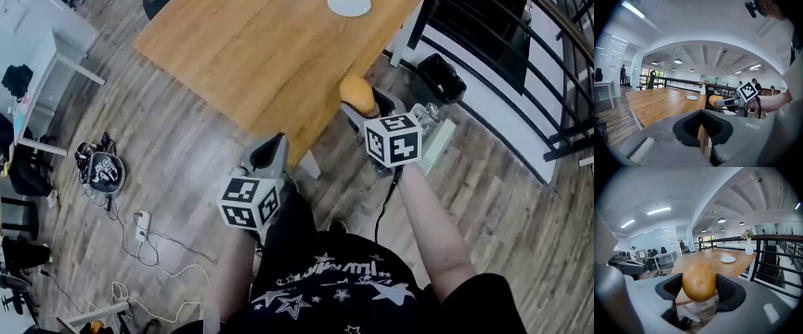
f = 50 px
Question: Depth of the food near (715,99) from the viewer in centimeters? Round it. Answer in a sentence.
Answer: The depth is 24 cm.

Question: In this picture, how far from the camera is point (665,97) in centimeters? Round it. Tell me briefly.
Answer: 53 cm.

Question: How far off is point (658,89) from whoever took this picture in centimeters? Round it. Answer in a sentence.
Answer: That's 78 cm.

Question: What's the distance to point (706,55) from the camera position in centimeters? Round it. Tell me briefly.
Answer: Around 406 cm.

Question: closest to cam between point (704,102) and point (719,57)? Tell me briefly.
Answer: Closer: point (704,102)

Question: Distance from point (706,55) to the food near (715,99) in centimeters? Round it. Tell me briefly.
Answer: Approximately 472 cm.

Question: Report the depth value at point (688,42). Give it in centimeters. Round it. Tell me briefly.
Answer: Approximately 117 cm.

